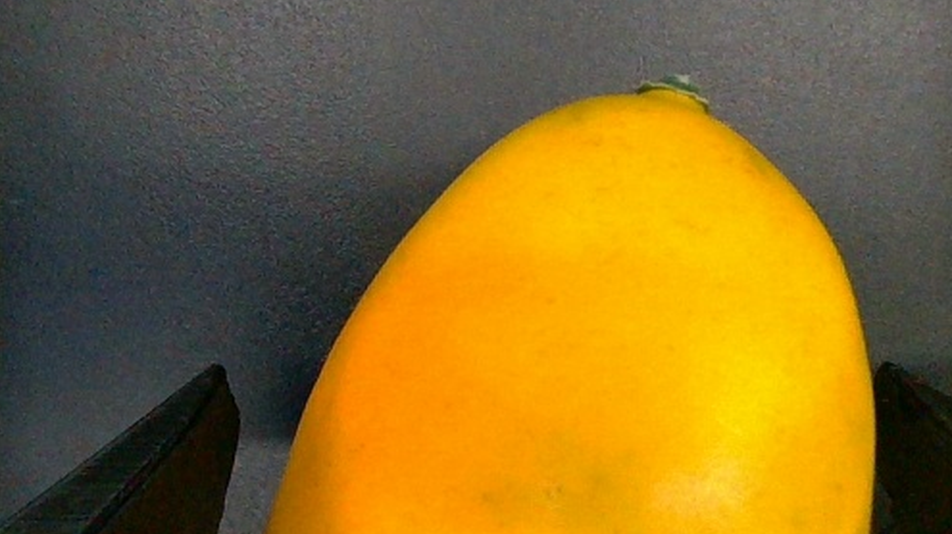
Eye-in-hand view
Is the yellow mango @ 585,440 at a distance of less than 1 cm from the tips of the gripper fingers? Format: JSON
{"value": false}
